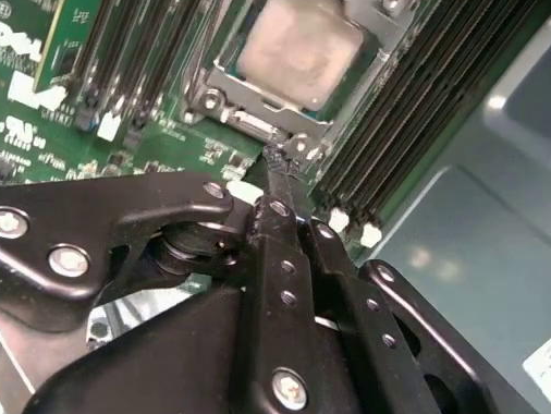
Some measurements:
[request] Quick one: depth of the thin silver cpu cover at pixel <221, 86>?
[reply] About 0.181m from the camera.
[request] Need depth of the spot at <20, 43> from the camera.
[reply] The depth is 0.166m.
[request] How much distance lies between the spot at <497, 338> and the thin silver cpu cover at pixel <221, 86>, point to point?
[reply] About 0.143m.
[request] Using depth, how far is the spot at <304, 215> from the spot at <80, 68>?
[reply] Just about 0.111m.
[request] Determine whether the spot at <80, 68> is positioned at a distance of less than 0.36m from the camera.
[reply] yep
[request] The spot at <466, 388> from the spot at <71, 43>, distance?
[reply] Somewhere around 0.163m.
[request] Tell me: the spot at <466, 388> or the spot at <71, 43>, which is nearer the camera?
[reply] That's the spot at <466, 388>.
[request] I want to know how far the spot at <20, 43> is from the spot at <5, 201>.
[reply] About 0.129m apart.
